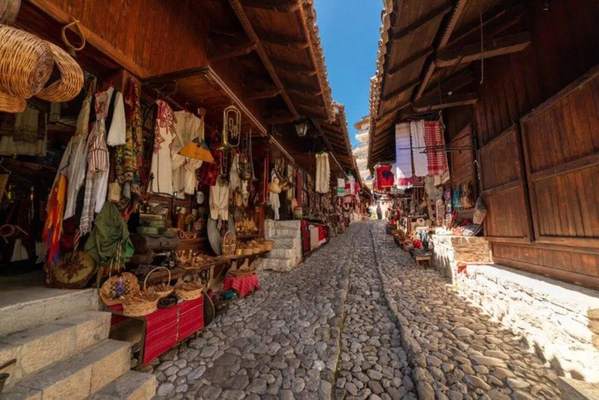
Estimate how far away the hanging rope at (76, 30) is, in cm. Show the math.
Endpoints: (66, 23), (81, 50)
True span ≈ 34.6 cm
Span in pixels = √((81 − 66)² + (50 − 23)²) = 31 px
Focal length ≈ 240 px
Depth = focal length × true span / span in pixels = 240 × 34.6 / 31 = 267.9 cm
